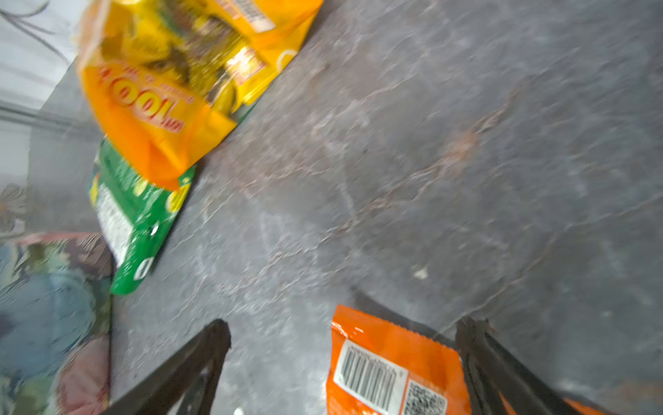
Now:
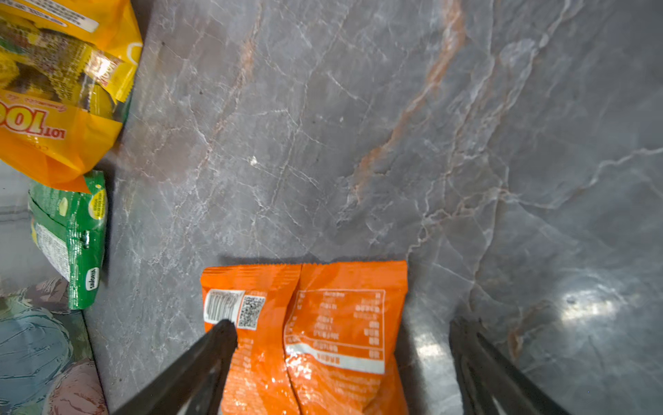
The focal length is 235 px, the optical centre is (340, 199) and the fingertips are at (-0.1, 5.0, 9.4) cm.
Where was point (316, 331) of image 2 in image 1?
out of view
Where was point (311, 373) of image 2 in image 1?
out of view
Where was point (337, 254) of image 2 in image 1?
out of view
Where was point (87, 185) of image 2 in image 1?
[178, 182]
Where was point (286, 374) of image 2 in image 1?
out of view
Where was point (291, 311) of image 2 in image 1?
out of view
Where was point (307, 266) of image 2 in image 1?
out of view
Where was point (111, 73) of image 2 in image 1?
[251, 74]
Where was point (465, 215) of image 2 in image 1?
out of view
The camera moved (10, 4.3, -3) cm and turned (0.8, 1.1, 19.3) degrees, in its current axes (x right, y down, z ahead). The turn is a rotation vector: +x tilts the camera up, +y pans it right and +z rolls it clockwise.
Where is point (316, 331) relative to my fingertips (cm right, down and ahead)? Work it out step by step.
Same point in image 1: out of view, so can't triangulate
Depth ≈ 10.4 cm
Right of the camera ≈ -1.0 cm
Down from the camera ≈ 5.5 cm
From the fingertips = (right, down, depth) - fingertips = (-1.0, 5.5, 10.4) - (-0.1, 5.0, 9.4) = (-0.9, 0.5, 1.0) cm
Would closing now pinch that exact spot? maybe
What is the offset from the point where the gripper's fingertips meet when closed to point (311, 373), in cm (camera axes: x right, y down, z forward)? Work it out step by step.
Same point in image 1: out of view, so can't triangulate
Depth ≈ 10.1 cm
Right of the camera ≈ -1.3 cm
Down from the camera ≈ 7.0 cm
From the fingertips = (right, down, depth) - fingertips = (-1.3, 7.0, 10.1) - (-0.1, 5.0, 9.4) = (-1.2, 2.0, 0.7) cm
Would closing now pinch that exact spot? no
